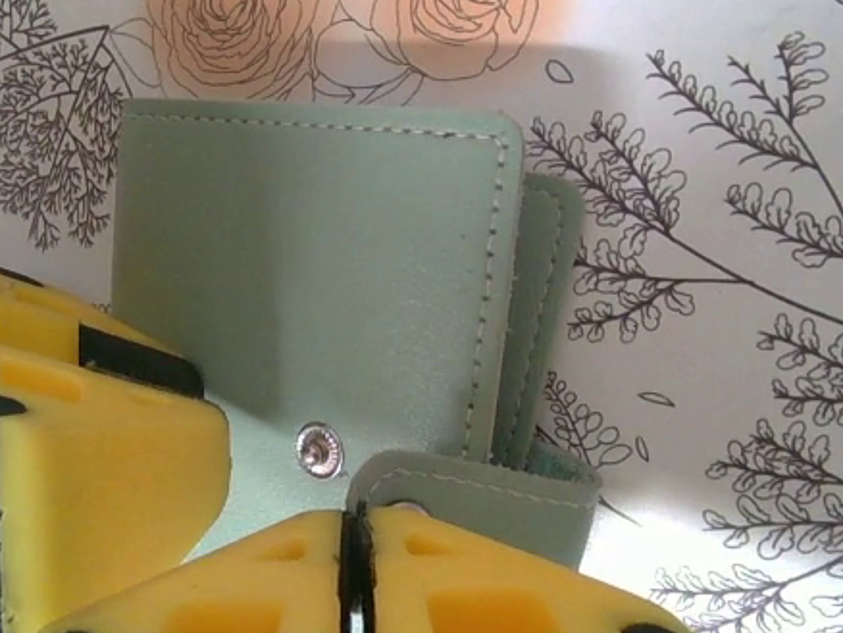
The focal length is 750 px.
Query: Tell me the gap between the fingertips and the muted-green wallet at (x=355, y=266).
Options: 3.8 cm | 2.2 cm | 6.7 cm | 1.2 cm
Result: 3.8 cm
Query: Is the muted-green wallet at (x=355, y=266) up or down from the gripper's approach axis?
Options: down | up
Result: up
